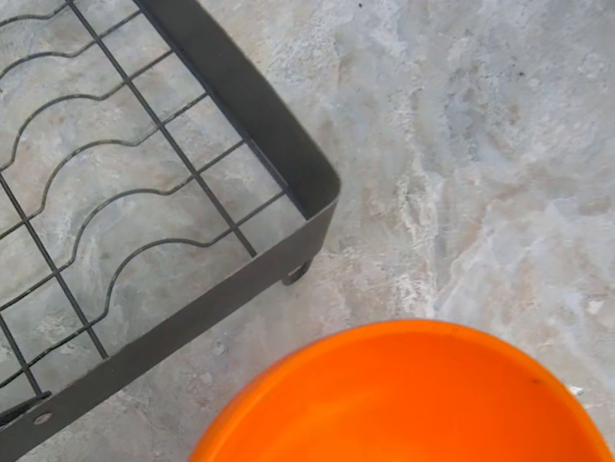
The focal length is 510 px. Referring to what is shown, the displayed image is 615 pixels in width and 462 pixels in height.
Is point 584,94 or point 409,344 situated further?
point 584,94

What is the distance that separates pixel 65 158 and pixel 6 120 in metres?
0.057

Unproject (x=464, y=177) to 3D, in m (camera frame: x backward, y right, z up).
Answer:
(-0.320, 0.078, 0.024)

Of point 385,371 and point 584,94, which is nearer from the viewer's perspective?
point 385,371

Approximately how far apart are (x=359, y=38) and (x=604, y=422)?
23.1cm

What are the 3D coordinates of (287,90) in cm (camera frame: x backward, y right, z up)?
(-33.0, -1.7, 7.7)

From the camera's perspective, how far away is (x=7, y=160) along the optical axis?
0.286 metres

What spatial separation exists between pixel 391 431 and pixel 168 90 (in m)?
0.250

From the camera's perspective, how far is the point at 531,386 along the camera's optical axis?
13.0 centimetres

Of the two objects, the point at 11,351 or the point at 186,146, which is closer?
the point at 11,351

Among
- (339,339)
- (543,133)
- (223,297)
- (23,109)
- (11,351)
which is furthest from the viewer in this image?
(543,133)

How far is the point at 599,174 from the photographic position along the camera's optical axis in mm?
329

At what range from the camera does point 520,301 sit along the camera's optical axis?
296mm

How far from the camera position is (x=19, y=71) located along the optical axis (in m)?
0.310

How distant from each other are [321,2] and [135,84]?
0.415ft

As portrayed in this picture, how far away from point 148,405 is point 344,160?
17.0 centimetres

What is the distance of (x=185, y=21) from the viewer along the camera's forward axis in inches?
10.72

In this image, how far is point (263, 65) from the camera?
1.100 feet

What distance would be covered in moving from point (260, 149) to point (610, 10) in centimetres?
21.8

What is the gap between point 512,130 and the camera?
0.335m

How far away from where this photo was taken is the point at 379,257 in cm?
29.6

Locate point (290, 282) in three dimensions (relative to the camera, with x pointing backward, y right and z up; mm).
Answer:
(-278, -11, -26)

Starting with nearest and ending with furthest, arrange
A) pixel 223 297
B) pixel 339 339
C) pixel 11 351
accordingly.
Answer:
pixel 339 339 < pixel 223 297 < pixel 11 351
